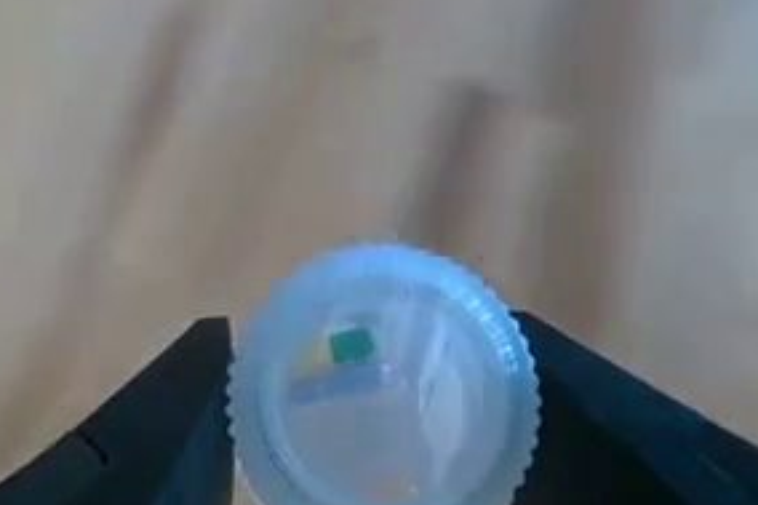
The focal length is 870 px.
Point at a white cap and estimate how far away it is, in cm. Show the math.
Position in the image: (385, 367)
Edges: (230, 403), (537, 403)
Apparent size = 537 − 230 = 307 px
Physical size ≈ 3.1 cm
Distance = focal length × physical size / apparent size = 870 × 3.1 / 307 = 8.8 cm
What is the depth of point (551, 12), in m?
0.331
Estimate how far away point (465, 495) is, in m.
0.085
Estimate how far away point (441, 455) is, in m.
0.085
